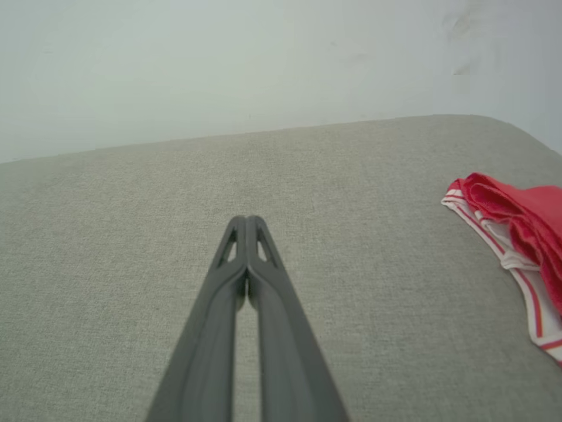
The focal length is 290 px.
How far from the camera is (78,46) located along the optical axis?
536 mm

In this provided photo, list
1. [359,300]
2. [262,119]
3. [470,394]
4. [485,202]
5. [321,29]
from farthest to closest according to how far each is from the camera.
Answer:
[262,119]
[321,29]
[485,202]
[359,300]
[470,394]

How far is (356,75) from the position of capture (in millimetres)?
596

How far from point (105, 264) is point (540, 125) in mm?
868

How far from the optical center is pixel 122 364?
0.642ft

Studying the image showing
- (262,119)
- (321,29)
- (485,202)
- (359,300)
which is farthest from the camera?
(262,119)

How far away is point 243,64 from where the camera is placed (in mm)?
575

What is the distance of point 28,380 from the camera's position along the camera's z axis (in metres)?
0.187

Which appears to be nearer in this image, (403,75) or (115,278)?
(115,278)

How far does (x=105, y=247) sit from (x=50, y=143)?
61.1cm

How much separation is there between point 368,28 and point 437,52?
0.469 ft

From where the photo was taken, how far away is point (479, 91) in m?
0.620

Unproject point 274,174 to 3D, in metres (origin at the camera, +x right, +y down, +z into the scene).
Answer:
(-0.009, -0.046, 0.357)

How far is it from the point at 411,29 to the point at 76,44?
0.663 m

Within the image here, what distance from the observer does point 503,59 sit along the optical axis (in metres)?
0.583

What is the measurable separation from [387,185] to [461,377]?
0.189 meters

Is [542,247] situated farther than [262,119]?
No

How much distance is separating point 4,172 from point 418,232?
68.0 centimetres

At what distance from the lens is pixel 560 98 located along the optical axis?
2.063ft

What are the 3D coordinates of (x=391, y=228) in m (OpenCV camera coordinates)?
(0.100, 0.016, 0.277)

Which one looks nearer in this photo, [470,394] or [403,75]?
[470,394]

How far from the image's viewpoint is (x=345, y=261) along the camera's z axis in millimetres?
251

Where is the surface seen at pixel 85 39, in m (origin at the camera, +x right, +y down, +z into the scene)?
(-0.398, -0.353, 0.529)
